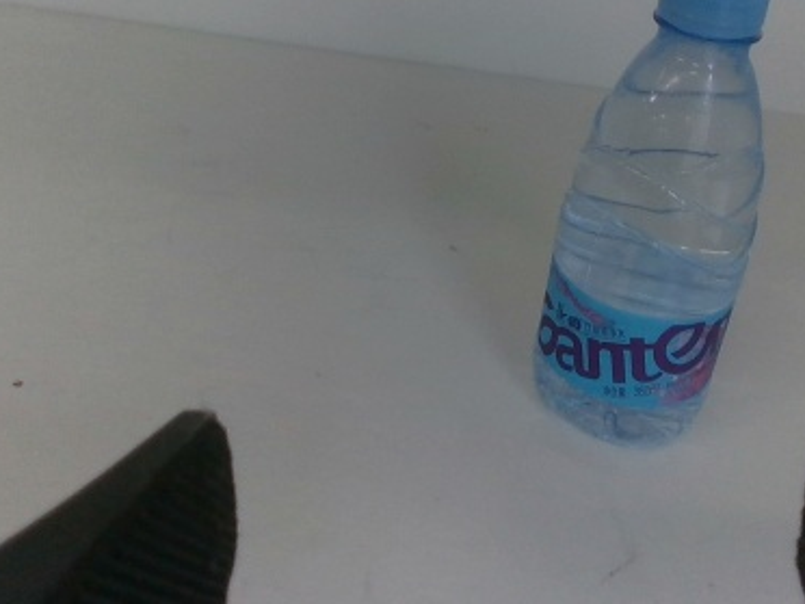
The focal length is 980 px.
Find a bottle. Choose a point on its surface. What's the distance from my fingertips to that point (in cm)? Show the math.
Where the fingertips would meet: at (520, 483), depth ~ 11.9 cm
Bottle: at (658, 211), depth ~ 30.0 cm
Ahead = object depth - fingertip depth = 30.0 - 11.9 = 18.1 cm
Right of the fingertips ~ 5.4 cm
Down from the fingertips ~ -3.5 cm
Straight-line distance = sqrt(ahead**2 + right**2 + down**2) = sqrt(18.1**2 + 5.4**2 + (-3.5)**2) = 19.2 cm
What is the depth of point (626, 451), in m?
0.35
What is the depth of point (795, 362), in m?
0.41
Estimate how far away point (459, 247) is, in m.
0.45
